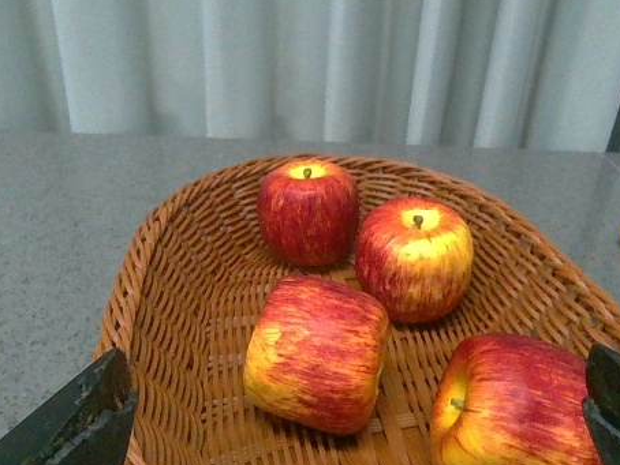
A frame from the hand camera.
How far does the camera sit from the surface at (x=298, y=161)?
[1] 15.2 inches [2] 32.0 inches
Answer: 1
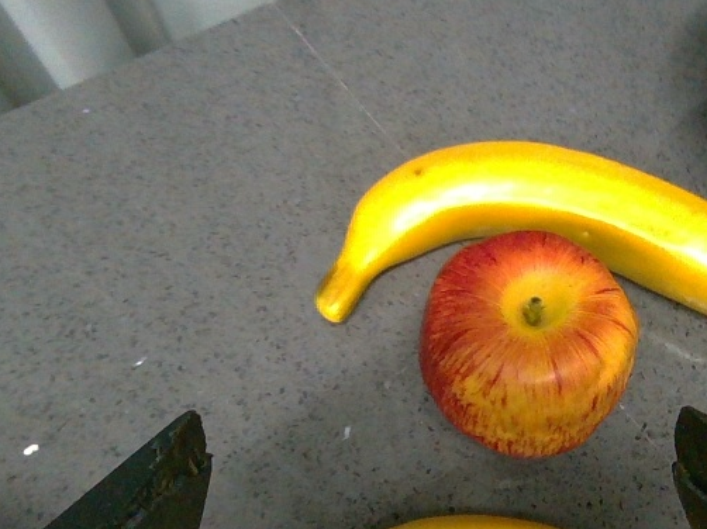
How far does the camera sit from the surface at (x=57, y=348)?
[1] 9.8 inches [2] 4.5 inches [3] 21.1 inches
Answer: 1
